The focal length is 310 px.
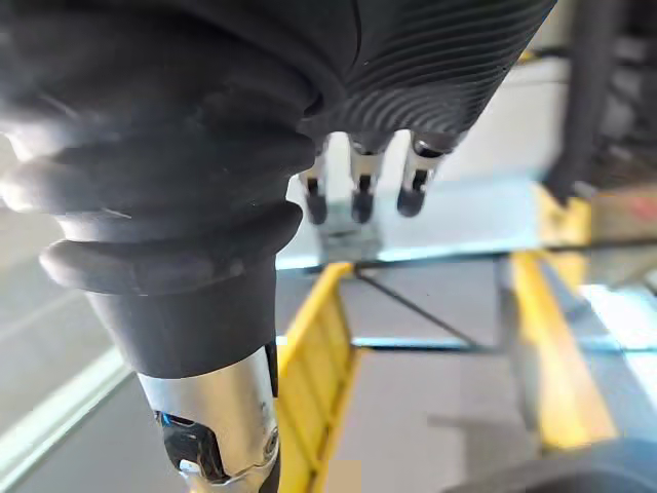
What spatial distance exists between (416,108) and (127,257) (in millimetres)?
91

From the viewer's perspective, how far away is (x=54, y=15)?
0.065m

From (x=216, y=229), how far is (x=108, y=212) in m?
0.022

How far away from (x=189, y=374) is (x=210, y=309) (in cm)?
2.1

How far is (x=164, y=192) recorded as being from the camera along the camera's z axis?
7.0 centimetres

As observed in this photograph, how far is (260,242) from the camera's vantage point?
0.247 ft

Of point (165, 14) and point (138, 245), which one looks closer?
point (165, 14)

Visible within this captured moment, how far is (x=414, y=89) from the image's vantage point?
0.305ft

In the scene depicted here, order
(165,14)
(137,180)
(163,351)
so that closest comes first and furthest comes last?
1. (165,14)
2. (137,180)
3. (163,351)

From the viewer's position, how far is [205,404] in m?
0.098

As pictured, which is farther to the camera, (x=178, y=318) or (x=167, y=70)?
(x=178, y=318)

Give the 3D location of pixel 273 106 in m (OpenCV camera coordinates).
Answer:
(-0.010, -0.032, 0.065)

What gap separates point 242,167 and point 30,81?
35 millimetres

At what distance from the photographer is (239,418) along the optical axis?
0.104m

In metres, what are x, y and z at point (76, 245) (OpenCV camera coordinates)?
(-0.051, -0.003, 0.064)

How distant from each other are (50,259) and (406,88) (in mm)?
102

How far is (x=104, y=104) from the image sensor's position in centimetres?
4.7

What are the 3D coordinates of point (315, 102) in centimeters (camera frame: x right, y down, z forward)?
(-0.1, -3.8, 7.5)

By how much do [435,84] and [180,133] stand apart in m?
0.072

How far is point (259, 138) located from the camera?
0.067m

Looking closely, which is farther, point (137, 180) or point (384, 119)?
point (384, 119)

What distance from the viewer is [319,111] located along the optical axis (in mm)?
78

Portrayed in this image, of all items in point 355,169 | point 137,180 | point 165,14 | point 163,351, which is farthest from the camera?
point 355,169
